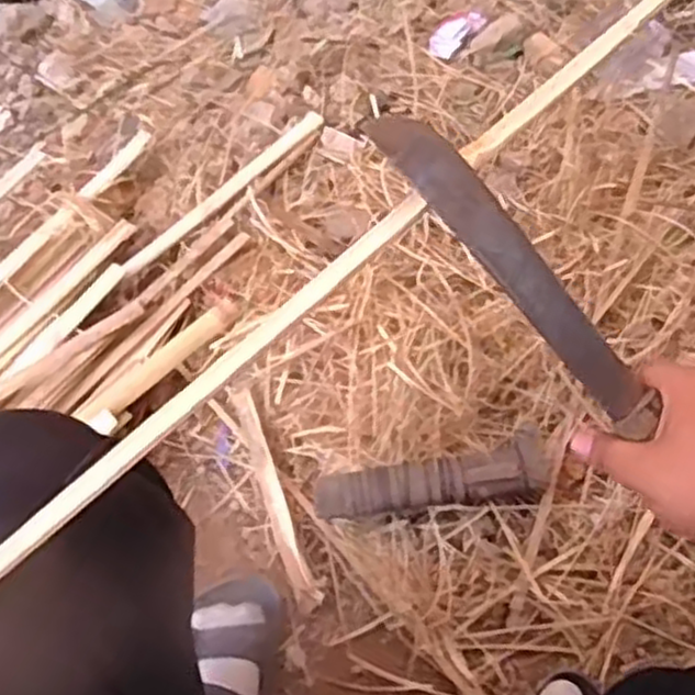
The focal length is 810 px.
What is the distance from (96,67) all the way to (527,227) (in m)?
0.677

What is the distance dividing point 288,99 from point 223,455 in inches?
19.67

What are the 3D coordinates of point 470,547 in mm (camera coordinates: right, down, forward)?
(124, 198, 810)

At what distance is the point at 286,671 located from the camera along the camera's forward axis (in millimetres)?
798

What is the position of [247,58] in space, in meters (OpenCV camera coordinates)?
(-0.143, -0.419, 1.176)

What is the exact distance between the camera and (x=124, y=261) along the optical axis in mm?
1004

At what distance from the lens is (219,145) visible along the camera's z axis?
108.6cm

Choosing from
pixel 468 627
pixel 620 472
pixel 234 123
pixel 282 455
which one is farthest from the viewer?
pixel 234 123

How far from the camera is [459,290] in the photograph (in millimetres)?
903

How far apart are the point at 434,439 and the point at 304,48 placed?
618 millimetres

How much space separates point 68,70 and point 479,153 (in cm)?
91.3

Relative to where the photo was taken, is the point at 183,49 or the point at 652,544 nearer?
the point at 652,544

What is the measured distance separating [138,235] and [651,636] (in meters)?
0.733

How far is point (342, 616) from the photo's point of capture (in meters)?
0.815

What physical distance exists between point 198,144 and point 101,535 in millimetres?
719

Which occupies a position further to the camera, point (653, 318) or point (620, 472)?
point (653, 318)

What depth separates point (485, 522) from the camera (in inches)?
32.05

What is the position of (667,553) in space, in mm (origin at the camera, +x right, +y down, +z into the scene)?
(318, 205, 791)

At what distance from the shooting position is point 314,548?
848mm

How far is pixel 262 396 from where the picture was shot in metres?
0.894

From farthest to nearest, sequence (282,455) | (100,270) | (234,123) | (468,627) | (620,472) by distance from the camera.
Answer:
(234,123) > (100,270) > (282,455) > (468,627) > (620,472)

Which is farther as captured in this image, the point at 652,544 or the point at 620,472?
the point at 652,544

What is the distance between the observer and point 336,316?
886mm
